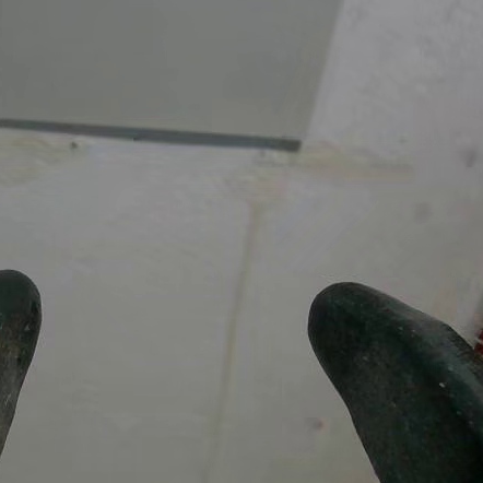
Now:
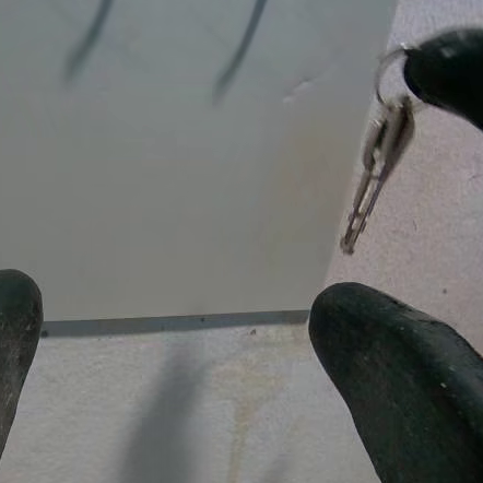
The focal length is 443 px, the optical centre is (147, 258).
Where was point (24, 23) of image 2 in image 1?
out of view
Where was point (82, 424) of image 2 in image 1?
[186, 221]
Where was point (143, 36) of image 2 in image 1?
out of view
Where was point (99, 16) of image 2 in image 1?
out of view
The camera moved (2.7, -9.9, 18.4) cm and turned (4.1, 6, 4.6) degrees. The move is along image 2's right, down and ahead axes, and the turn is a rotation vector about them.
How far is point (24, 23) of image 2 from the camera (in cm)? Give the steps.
In image 1: out of view, so can't triangulate
Depth by eye ≈ 16.3 cm
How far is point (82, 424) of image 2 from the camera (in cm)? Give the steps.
In image 1: (186, 221)
Lens distortion: small
With the camera's turn undone = (186, 221) rotated by (-4.1, -6, -4.6) degrees = (138, 252)
Shift in y = 252 − 424 = -172 px
Pixels from centre = 252 − 258 = -6 px
Depth = (focal length × move down − pixels from centre × move ahead) / shift = (443 × (-9.9) − (-6) × 18.4) / (-172) = (-4385.7 − (-110.4)) / (-172) = -4275.3 / (-172) = 24.9 cm
